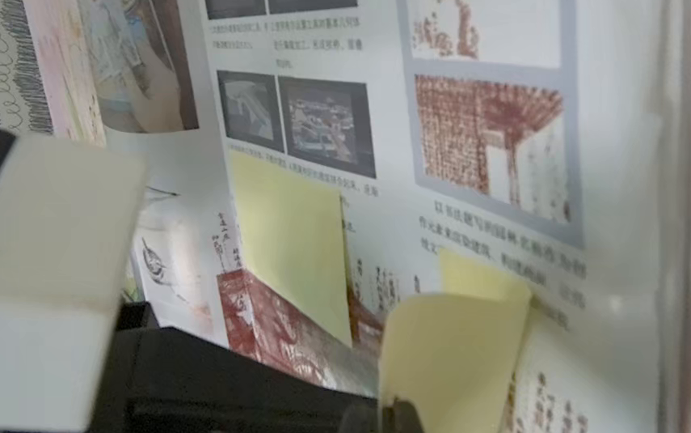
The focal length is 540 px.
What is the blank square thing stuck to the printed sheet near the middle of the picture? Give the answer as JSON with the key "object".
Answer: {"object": "sticky note"}
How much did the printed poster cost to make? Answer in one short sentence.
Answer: The photo doesn't show what the poster cost, so I can't tell.
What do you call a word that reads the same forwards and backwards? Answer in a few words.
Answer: A palindrome
Let me know the depth of the point at [461, 53]. Report lengths in inches. No need to be exact.
Answer: About 4 in.
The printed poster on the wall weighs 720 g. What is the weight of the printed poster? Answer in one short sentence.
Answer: The printed poster weighs 720 g.
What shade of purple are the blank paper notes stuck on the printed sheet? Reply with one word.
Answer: Yellow
